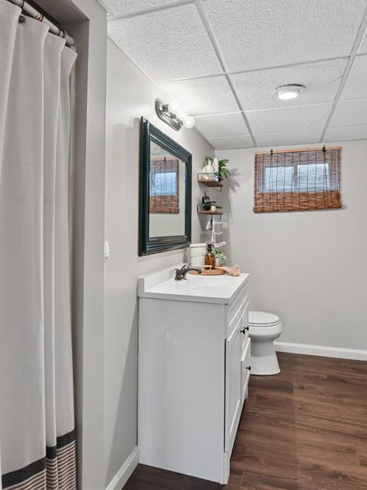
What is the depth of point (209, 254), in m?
2.171
